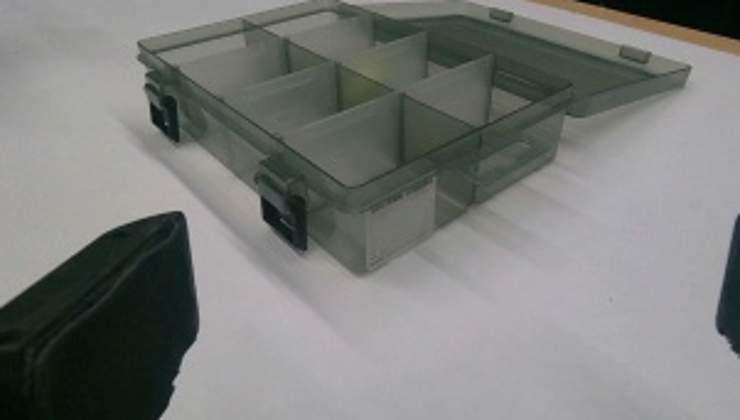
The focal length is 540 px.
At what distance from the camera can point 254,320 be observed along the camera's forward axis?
0.624 ft

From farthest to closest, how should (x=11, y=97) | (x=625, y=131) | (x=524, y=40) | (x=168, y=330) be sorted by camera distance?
1. (x=524, y=40)
2. (x=11, y=97)
3. (x=625, y=131)
4. (x=168, y=330)

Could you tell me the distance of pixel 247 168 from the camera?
243 mm

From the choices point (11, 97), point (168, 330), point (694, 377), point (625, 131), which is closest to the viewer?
point (168, 330)

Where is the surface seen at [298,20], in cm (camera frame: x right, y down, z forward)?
(-4.5, -12.2, 34.5)

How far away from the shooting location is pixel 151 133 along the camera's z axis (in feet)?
0.987

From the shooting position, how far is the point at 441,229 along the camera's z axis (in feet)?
0.738

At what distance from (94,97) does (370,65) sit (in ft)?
0.596

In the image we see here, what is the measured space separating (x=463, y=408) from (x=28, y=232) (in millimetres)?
193

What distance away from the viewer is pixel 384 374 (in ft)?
0.558

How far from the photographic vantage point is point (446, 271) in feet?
0.675

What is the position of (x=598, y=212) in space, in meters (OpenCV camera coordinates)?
(0.102, 0.001, 0.231)

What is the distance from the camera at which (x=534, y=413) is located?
0.156 meters

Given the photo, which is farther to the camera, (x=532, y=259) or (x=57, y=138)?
(x=57, y=138)

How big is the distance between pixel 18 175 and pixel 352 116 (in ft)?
0.560

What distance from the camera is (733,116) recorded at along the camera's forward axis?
30.0cm

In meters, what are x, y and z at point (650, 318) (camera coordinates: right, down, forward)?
(0.100, 0.038, 0.184)

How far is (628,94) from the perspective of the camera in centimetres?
27.3

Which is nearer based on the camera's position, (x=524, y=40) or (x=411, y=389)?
(x=411, y=389)

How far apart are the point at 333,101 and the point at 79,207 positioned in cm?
12.6

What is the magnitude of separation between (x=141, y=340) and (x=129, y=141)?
249 millimetres

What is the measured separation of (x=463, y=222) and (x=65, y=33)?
38.2 centimetres

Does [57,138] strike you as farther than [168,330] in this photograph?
Yes
